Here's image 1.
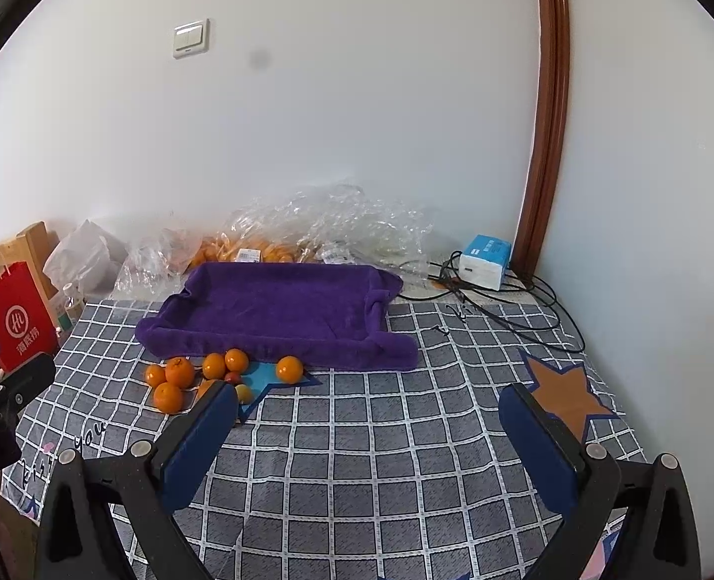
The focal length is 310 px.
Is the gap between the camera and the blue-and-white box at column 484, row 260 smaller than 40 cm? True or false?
false
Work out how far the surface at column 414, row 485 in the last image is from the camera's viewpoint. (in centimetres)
~24.9 cm
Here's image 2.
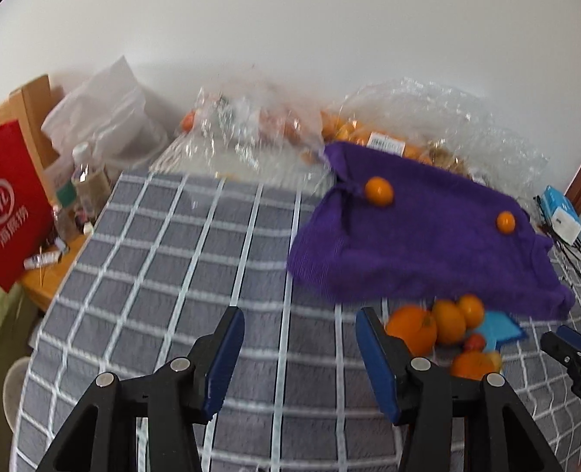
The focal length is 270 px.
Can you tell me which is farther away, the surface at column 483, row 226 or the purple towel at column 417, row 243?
the surface at column 483, row 226
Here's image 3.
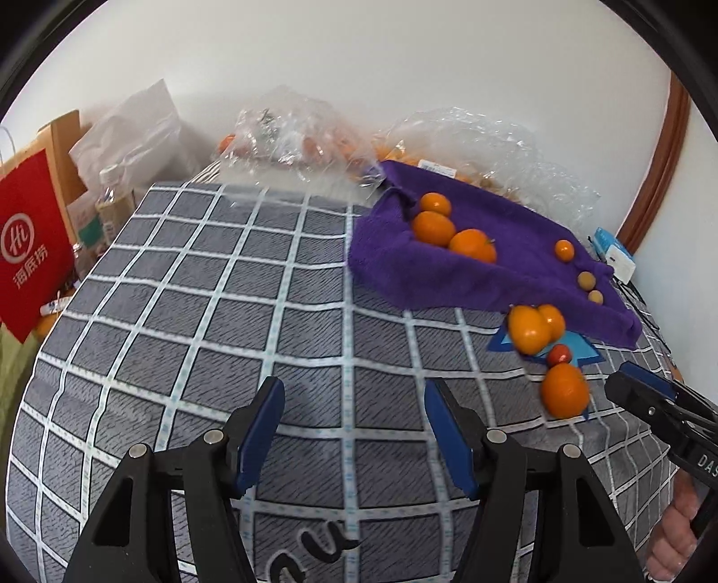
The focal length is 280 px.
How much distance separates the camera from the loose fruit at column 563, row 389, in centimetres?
~13.3 cm
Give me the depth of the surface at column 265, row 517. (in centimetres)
~8.3 cm
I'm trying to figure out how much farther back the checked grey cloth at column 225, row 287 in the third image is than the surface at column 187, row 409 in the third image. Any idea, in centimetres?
~5.8 cm
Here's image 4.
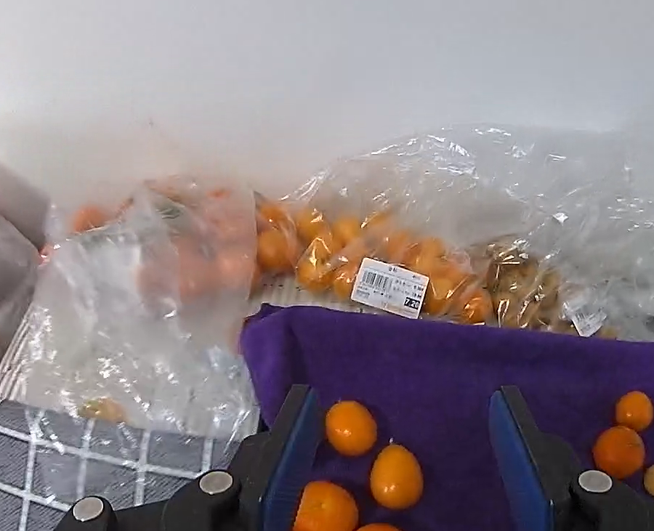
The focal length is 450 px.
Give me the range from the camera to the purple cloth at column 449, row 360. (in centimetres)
~31.3 cm
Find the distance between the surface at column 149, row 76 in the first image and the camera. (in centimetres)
~45.5 cm
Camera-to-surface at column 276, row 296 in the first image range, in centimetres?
~50.9 cm
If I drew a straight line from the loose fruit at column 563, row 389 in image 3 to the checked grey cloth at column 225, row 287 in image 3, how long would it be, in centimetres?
~22.7 cm
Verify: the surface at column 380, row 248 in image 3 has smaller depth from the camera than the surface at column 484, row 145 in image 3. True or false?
true
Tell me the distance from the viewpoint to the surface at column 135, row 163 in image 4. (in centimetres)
~42.4 cm
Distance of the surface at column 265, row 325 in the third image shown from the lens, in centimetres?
~15.1 cm
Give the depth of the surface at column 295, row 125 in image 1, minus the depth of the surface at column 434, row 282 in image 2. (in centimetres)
36.1 cm
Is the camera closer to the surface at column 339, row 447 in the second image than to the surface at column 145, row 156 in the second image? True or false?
true
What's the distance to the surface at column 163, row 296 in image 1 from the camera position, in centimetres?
~47.8 cm
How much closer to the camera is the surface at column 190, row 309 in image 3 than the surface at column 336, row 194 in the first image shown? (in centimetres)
47.7 cm
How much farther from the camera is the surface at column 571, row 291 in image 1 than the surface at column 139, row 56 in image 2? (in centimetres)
13.6 cm
